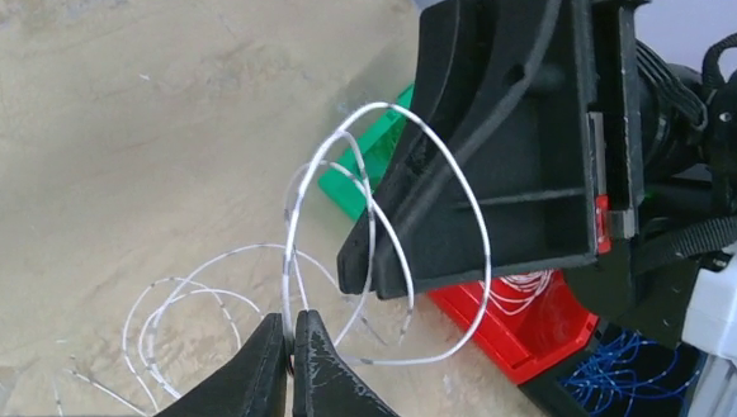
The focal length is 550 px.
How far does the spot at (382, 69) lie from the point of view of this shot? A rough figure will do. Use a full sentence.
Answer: The range from the camera to the spot at (382, 69) is 53 cm.
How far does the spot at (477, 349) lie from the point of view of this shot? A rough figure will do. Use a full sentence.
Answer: The range from the camera to the spot at (477, 349) is 49 cm.
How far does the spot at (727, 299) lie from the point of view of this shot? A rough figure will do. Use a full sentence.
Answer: The range from the camera to the spot at (727, 299) is 25 cm.
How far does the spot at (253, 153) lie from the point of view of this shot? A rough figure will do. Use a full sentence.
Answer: The range from the camera to the spot at (253, 153) is 44 cm.
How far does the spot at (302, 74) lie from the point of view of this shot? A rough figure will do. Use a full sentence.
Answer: The range from the camera to the spot at (302, 74) is 49 cm.
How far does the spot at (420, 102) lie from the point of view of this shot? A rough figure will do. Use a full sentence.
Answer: The range from the camera to the spot at (420, 102) is 20 cm.
